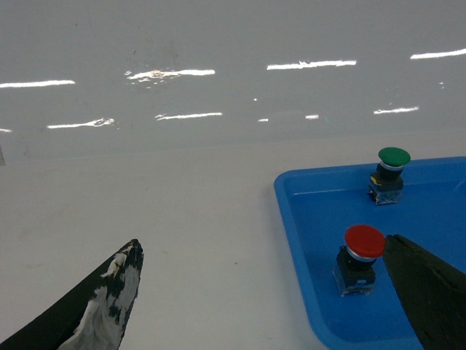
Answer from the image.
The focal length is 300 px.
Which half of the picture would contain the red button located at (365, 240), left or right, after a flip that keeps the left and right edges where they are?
Right

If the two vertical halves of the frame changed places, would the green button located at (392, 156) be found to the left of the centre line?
Yes

